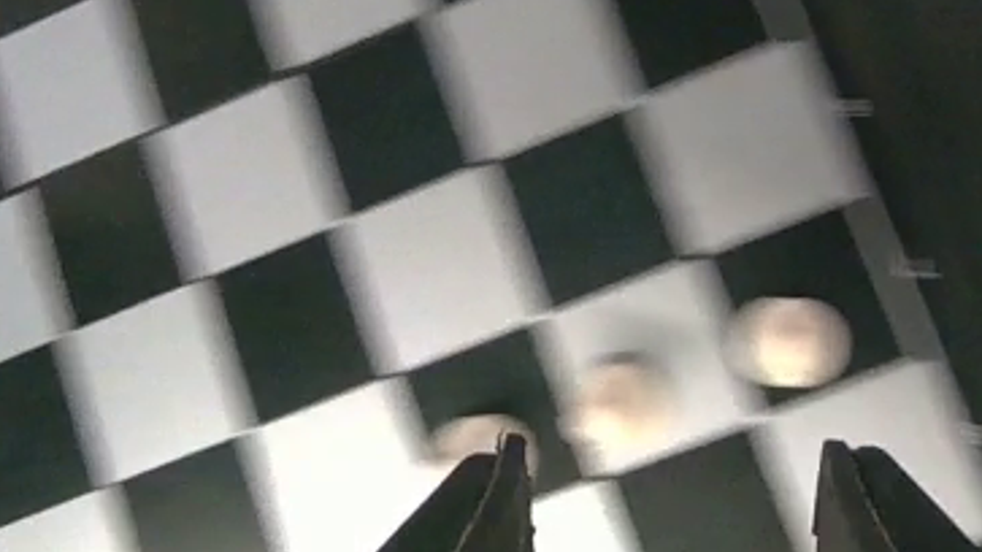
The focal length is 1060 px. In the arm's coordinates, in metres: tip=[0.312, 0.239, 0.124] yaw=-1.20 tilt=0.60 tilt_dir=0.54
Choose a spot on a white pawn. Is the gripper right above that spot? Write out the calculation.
White pawn: pixel (785, 339)
Going straight down, the gripper lands at: (736, 393)
Error right in the picture ≈ 0.009 m
Error up in the picture ≈ 0.009 m
Picture right, in the arm's axes = (cos(yaw), sin(yaw)) = (cos(-1.20), sin(-1.20)) = (0.362, -0.932)
Picture up, in the arm's axes = (-sin(yaw), cos(yaw)) = (0.932, 0.362)
Move = error right × picture right + error up × picture up = 0.009 × (0.362, -0.932) + 0.009 × (0.932, 0.362) = (0.012, -0.005) m
Goal = tip + move = (0.312, 0.239) + (0.012, -0.005) = (0.324, 0.234) m
Length of the move = √(0.012² + (-0.005)²) = 0.013 m
Lined up (within 0.02 m)? 0.013 < 0.02, so yes
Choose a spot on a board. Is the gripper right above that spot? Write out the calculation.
Board: pixel (263, 123)
Going straight down, the gripper lands at: (736, 393)
Error right in the picture ≈ -0.094 m
Error up in the picture ≈ 0.051 m
Picture right, in the arm's axes = (cos(yaw), sin(yaw)) = (cos(-1.20), sin(-1.20)) = (0.362, -0.932)
Picture up, in the arm's axes = (-sin(yaw), cos(yaw)) = (0.932, 0.362)
Move = error right × picture right + error up × picture up = -0.094 × (0.362, -0.932) + 0.051 × (0.932, 0.362) = (0.014, 0.106) m
Goal = tip + move = (0.312, 0.239) + (0.014, 0.106) = (0.326, 0.345) m
Length of the move = √(0.014² + 0.106²) = 0.107 m
Lined up (within 0.02 m)? 0.107 ≥ 0.02, so no
